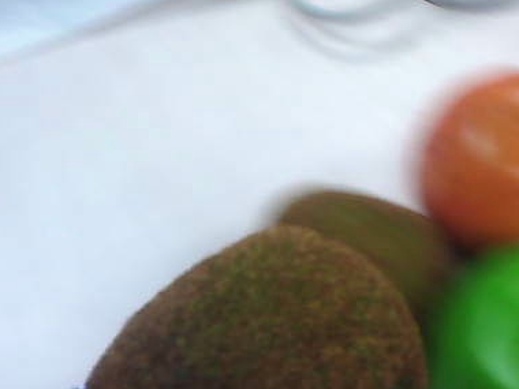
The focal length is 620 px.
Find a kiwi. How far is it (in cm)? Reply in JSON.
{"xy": [250, 378], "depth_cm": 9.1}
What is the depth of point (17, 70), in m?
0.341
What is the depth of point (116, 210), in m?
0.281
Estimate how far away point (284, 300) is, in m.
0.099
